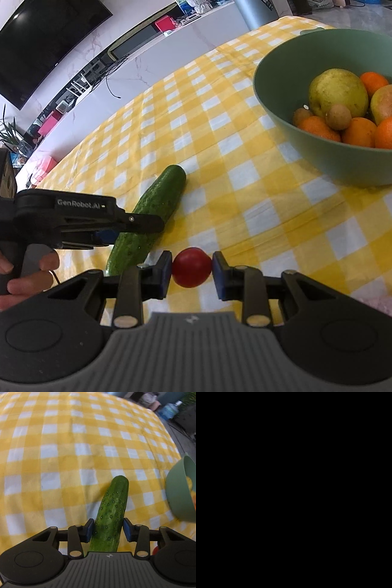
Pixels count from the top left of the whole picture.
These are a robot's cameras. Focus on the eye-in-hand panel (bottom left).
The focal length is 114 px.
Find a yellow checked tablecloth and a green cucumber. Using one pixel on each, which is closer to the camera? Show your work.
Yellow checked tablecloth: at (48, 453), depth ≈ 16.1 cm
Green cucumber: at (113, 507), depth ≈ 13.7 cm
Comparison: 13.7 < 16.1
Answer: green cucumber
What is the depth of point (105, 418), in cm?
25.0
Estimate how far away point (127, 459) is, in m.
0.241
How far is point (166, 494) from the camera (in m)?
0.269
